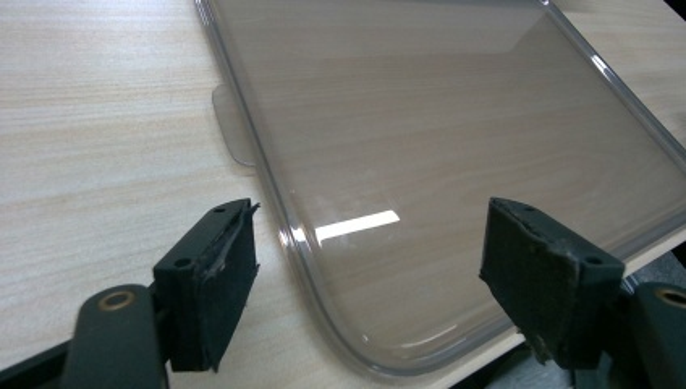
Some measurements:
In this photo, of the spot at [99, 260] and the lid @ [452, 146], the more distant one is the lid @ [452, 146].
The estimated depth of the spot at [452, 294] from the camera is 152 mm.
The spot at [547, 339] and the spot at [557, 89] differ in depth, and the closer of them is the spot at [547, 339].
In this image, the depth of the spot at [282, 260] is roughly 133 mm.
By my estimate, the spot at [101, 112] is 136 mm from the camera.
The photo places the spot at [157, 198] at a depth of 128 mm.
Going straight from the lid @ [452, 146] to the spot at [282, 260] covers 118 mm.
